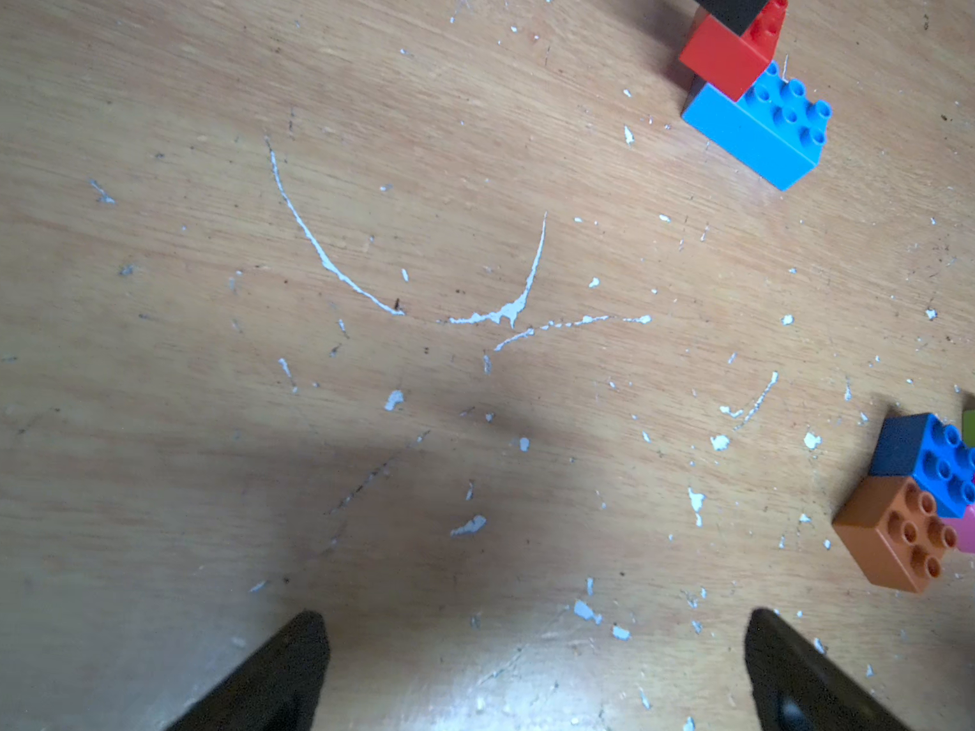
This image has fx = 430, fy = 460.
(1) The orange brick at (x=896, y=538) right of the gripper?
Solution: Yes
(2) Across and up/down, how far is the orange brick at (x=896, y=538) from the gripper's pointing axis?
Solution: Right 5.8 inches, down 1.5 inches
